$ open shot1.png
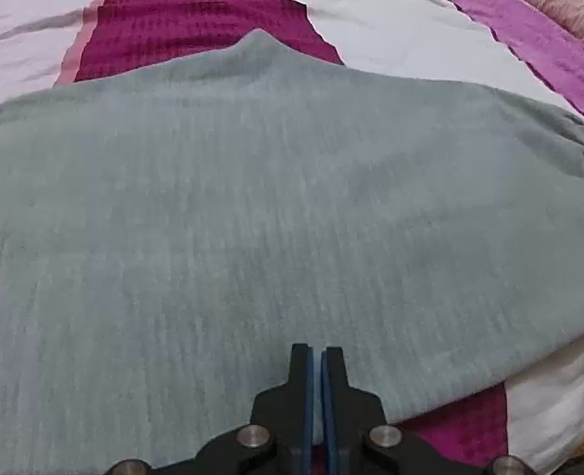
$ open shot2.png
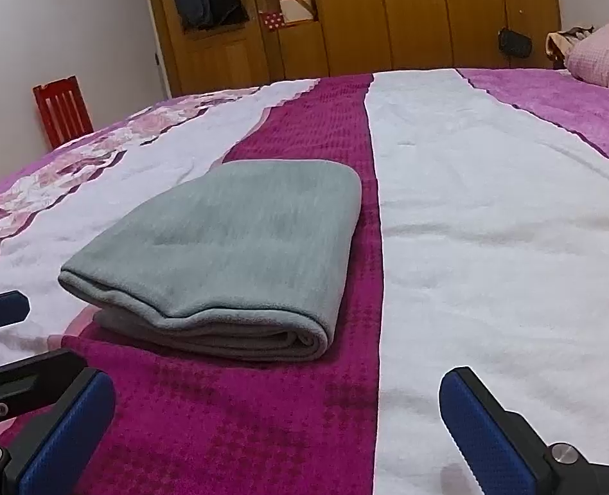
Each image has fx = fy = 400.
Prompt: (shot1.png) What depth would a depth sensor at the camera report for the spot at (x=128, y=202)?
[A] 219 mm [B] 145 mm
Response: B

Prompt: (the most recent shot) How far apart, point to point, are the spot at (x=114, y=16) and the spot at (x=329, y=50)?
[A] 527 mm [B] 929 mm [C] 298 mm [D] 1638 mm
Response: D

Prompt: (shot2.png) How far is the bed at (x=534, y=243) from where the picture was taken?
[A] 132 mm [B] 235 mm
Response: B

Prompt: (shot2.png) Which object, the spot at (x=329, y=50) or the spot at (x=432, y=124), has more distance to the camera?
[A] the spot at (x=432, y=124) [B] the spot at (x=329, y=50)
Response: B

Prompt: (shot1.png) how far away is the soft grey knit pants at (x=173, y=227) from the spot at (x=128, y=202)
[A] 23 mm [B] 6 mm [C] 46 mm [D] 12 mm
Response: A

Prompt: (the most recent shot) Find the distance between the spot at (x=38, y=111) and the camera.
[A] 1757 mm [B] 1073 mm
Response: A

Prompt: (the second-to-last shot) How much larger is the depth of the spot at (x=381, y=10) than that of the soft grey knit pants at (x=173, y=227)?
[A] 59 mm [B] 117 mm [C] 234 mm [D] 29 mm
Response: C

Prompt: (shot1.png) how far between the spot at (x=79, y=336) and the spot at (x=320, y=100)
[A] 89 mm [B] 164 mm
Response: B

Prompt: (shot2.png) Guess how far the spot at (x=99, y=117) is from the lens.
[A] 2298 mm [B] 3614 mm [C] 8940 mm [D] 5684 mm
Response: A

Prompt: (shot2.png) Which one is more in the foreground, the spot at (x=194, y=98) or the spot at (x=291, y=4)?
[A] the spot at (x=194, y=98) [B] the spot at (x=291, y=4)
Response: A

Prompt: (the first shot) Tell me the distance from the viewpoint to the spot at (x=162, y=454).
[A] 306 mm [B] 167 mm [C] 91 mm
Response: C

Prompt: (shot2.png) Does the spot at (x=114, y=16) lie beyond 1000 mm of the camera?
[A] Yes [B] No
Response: A

